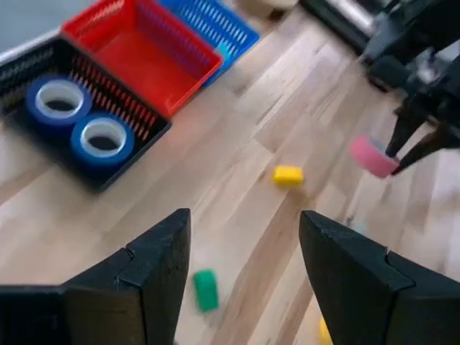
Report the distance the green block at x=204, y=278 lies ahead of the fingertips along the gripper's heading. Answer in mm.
156 mm ahead.
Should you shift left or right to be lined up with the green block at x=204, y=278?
Looks like left.
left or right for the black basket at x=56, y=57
The black basket at x=56, y=57? left.
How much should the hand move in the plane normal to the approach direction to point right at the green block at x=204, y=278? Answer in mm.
The gripper should go 25 mm left and 144 mm down.
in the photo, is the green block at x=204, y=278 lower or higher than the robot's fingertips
In the photo, the green block at x=204, y=278 appears lower than the robot's fingertips.
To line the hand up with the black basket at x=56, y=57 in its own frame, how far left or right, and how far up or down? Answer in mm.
Go 189 mm left and 61 mm up.
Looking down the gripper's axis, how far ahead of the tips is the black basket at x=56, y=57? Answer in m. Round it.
About 0.26 m, forward only.
